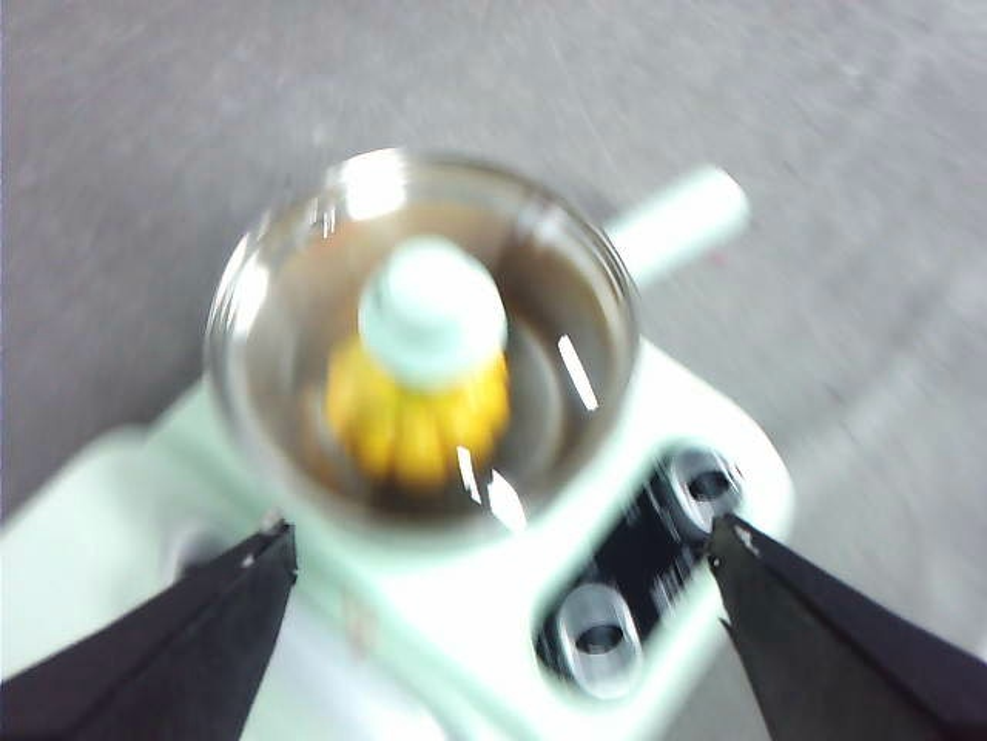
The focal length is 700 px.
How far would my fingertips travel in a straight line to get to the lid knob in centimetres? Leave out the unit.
10.8
